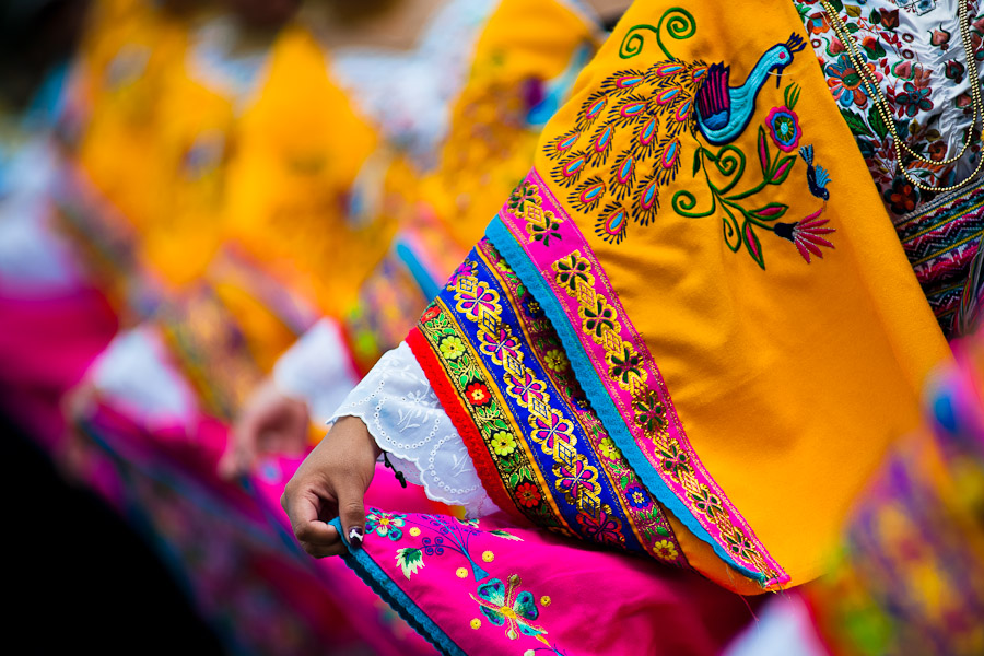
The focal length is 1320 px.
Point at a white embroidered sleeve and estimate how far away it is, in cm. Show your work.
Position in the image: (417, 432)
Opposite edges: (371, 371), (480, 515)
Size in the image = sqrt((480 - 371)^2 + (515 - 371)^2) = 181 px
True size ≈ 16.0 cm
Depth = focal length * true size / size in the image = 1320 * 16.0 / 181 = 116.7 cm
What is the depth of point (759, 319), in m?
1.190
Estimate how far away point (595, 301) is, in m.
1.183
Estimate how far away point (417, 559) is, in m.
1.132
